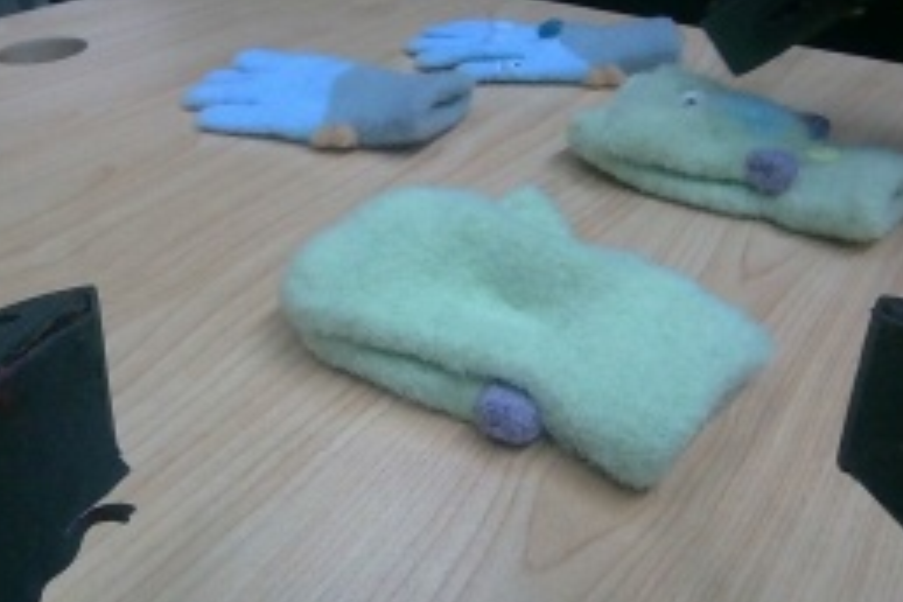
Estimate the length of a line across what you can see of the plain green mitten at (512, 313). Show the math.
True span ≈ 10.7 cm
Opposite edges: (327, 229), (719, 407)
Apparent span = √((719 − 327)² + (407 − 229)²) = 431 px
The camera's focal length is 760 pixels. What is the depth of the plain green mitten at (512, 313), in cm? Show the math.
Depth = focal length × true span / apparent span = 760 × 10.7 / 431 = 18.9 cm
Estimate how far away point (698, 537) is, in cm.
15.5
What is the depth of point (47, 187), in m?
0.286
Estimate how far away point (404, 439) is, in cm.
17.8
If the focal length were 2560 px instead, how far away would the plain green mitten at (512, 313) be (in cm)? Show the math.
Depth = focal length × true span / apparent span = 2560 × 10.7 / 431 = 63.6 cm
